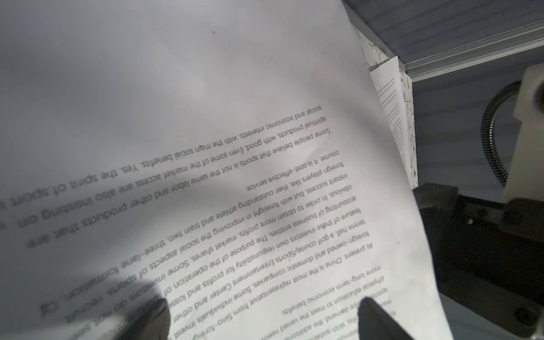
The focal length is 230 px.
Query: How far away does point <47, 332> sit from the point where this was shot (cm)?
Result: 6.3
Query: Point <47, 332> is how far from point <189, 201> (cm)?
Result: 5.6
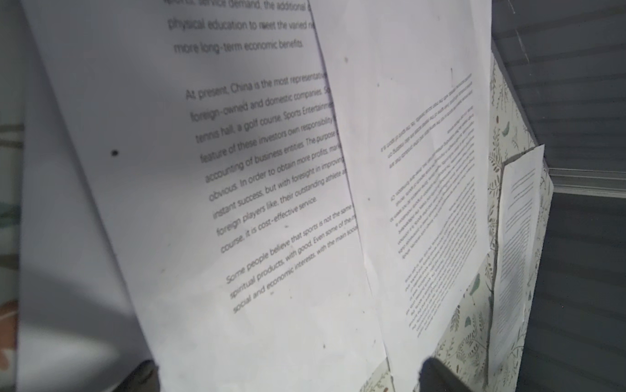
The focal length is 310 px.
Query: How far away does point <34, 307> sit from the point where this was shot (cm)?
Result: 7.5
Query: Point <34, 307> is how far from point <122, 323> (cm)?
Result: 2.3
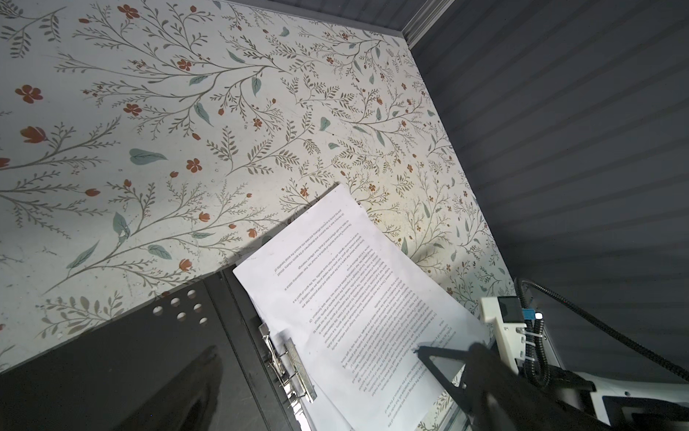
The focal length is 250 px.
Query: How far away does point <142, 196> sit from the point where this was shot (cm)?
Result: 26.0
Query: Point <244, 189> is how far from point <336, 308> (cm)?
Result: 19.4
